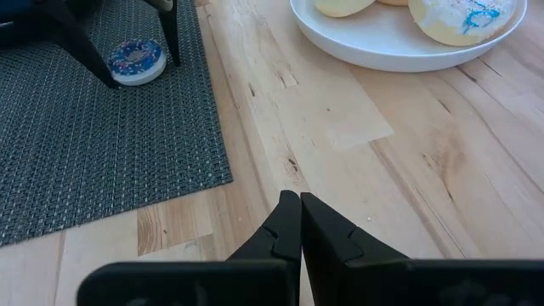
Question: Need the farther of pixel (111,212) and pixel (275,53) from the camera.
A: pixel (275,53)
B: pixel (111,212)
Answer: A: pixel (275,53)

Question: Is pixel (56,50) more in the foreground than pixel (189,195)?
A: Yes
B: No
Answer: B: No

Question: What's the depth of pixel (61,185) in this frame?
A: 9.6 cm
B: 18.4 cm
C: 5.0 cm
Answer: B: 18.4 cm

